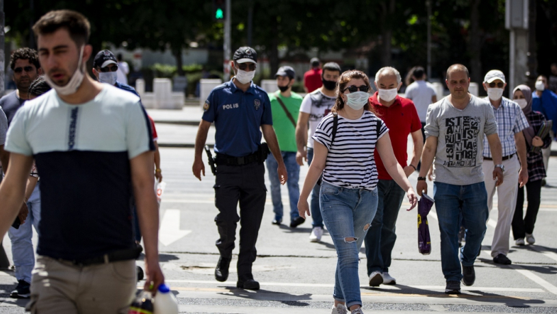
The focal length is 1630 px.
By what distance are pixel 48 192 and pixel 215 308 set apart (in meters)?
6.20

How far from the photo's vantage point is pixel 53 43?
6933mm

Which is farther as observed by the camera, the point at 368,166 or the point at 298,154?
the point at 298,154

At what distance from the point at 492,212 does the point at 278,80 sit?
14.4 ft

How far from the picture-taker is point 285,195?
88.1 ft

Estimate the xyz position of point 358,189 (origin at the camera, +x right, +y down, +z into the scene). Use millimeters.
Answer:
(581, 237, 11897)

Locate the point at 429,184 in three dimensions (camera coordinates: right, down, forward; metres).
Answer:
(2.71, 0.50, 29.29)

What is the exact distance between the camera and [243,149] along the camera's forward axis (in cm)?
1461

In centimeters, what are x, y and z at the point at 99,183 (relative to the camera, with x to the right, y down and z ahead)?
(-76, 11, 692)

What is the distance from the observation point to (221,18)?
51.3 m

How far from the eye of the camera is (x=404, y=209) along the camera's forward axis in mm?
23964

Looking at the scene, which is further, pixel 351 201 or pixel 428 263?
pixel 428 263

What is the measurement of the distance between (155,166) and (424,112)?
13.7 metres

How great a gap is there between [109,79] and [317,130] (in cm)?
286

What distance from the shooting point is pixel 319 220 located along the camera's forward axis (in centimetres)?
1926

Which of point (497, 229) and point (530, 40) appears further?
point (530, 40)

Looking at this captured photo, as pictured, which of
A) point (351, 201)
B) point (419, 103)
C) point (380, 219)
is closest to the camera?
point (351, 201)

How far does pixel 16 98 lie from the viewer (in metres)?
13.7

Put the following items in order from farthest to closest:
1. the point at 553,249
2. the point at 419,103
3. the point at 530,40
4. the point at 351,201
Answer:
1. the point at 530,40
2. the point at 419,103
3. the point at 553,249
4. the point at 351,201

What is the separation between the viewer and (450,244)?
1420 cm

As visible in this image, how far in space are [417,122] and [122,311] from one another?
8.40 m

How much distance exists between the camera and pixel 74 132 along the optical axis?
6904 millimetres

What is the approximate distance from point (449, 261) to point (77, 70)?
7687 millimetres
